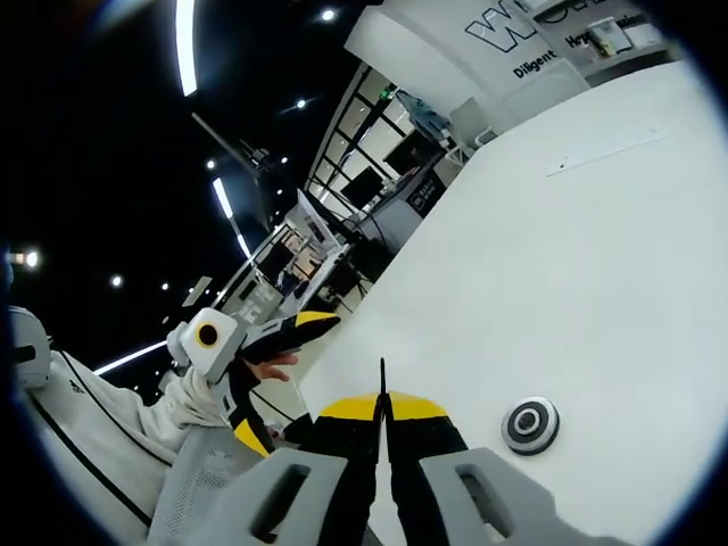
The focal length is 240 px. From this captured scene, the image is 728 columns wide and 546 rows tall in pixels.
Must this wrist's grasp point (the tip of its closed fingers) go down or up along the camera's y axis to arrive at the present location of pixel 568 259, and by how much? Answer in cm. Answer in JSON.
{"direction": "up", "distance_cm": 8.3}

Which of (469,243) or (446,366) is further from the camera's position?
(469,243)

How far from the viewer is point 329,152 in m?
4.285

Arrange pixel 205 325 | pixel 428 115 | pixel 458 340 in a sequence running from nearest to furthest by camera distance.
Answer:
pixel 205 325 < pixel 458 340 < pixel 428 115

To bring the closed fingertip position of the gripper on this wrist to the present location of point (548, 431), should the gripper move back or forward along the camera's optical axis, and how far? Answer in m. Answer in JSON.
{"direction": "back", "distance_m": 0.024}

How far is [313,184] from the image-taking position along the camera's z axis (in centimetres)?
507.0

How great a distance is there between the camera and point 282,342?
0.787ft

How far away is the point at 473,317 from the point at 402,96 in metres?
2.528

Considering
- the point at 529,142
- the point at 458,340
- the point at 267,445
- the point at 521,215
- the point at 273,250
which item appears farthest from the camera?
the point at 273,250

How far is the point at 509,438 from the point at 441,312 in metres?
0.220

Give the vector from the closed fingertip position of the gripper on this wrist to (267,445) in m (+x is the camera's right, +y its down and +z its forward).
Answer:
(-0.088, 0.067, 0.015)

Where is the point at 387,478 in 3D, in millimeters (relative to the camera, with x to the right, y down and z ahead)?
(11, 197, 178)

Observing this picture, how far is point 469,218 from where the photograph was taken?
0.486m

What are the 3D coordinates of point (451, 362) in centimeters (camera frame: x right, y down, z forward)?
(8.3, 9.2, 24.7)

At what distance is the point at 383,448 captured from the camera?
21.6cm

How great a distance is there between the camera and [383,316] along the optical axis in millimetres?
470

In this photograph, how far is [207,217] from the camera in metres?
3.242

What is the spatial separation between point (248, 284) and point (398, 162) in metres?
4.027

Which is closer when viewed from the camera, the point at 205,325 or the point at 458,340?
the point at 205,325

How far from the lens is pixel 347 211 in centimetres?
494.9

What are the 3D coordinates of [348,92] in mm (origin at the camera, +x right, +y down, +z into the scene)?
(-420, -2827, 2834)

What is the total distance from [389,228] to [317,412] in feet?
7.329

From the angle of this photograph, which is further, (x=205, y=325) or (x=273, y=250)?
(x=273, y=250)

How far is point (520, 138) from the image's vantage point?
59.6 centimetres

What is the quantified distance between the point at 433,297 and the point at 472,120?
2246 mm

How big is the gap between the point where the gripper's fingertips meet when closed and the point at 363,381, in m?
0.247

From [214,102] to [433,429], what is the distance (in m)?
3.380
